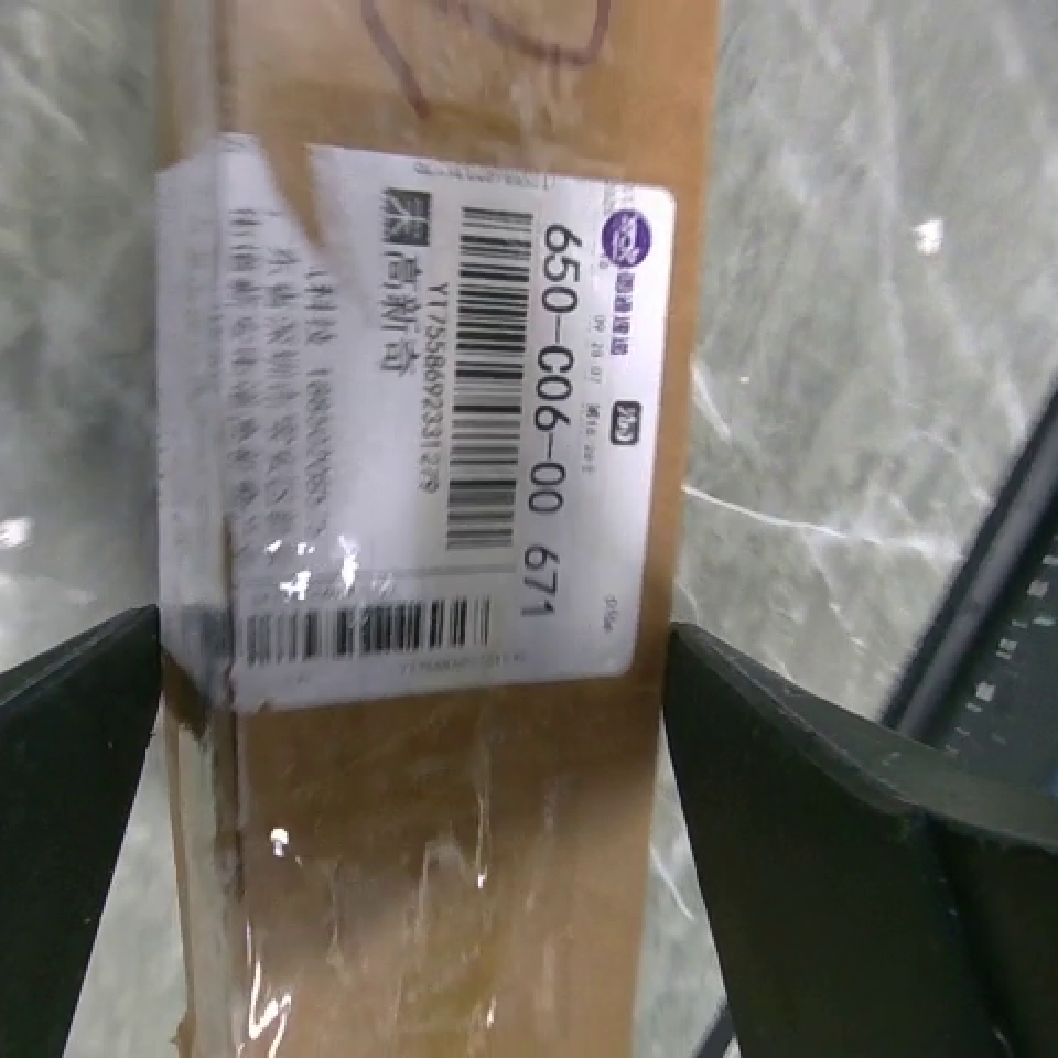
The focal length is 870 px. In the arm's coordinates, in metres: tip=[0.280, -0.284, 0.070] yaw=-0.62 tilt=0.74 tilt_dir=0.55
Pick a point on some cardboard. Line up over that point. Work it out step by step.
Cardboard: pixel (413, 871)
Where the gripper would land: (412, 637)
Offset right in the picture ≈ -0.008 m
Offset up in the picture ≈ -0.027 m
Picture right, in the arm's axes = (cos(yaw), sin(yaw)) = (cos(-0.62), sin(-0.62)) = (0.814, -0.581)
Picture up, in the arm's axes = (-sin(yaw), cos(yaw)) = (0.581, 0.814)
Move = offset right × picture right + offset up × picture up = -0.008 × (0.814, -0.581) + (-0.027) × (0.581, 0.814) = (-0.022, -0.017) m
Goal = tip + move = (0.280, -0.284) + (-0.022, -0.017) = (0.258, -0.301) m
Distance to move = √((-0.022)² + (-0.017)²) = 0.028 m
Lined up before the move (within 0.02 m)? 0.028 ≥ 0.02, so no
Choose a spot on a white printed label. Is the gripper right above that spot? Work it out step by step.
White printed label: pixel (437, 375)
Where the gripper would land: (412, 637)
Offset right in the picture ≈ -0.004 m
Offset up in the picture ≈ 0.045 m
Picture right, in the arm's axes = (cos(yaw), sin(yaw)) = (cos(-0.62), sin(-0.62)) = (0.814, -0.581)
Picture up, in the arm's axes = (-sin(yaw), cos(yaw)) = (0.581, 0.814)
Move = offset right × picture right + offset up × picture up = -0.004 × (0.814, -0.581) + 0.045 × (0.581, 0.814) = (0.023, 0.039) m
Goal = tip + move = (0.280, -0.284) + (0.023, 0.039) = (0.303, -0.245) m
Distance to move = √(0.023² + 0.039²) = 0.045 m
Lined up (within 0.02 m)? 0.045 ≥ 0.02, so no
